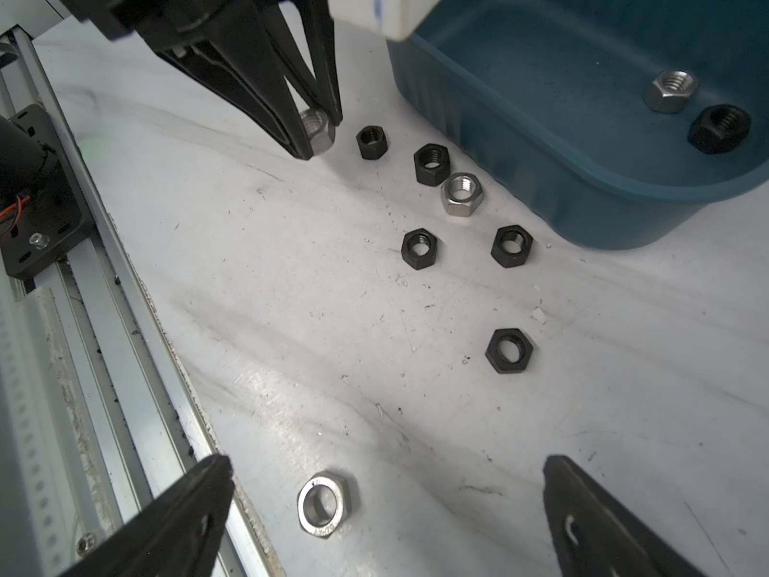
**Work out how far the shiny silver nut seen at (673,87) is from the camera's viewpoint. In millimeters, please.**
Looks like 210 millimeters.

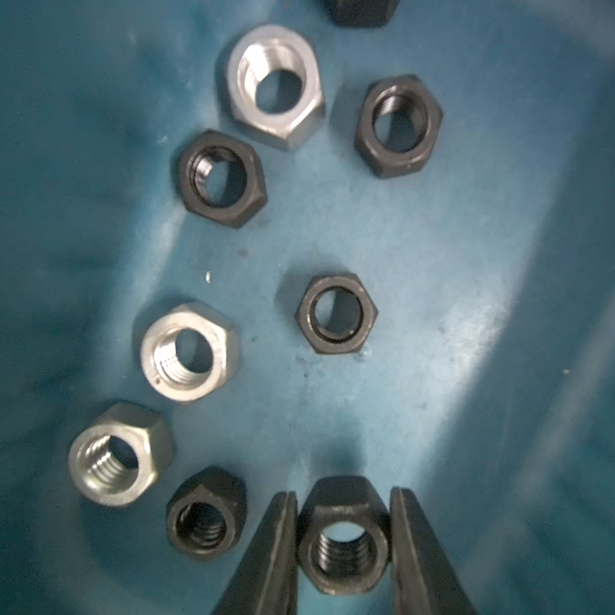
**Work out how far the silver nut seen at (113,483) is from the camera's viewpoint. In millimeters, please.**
Looks like 104 millimeters.

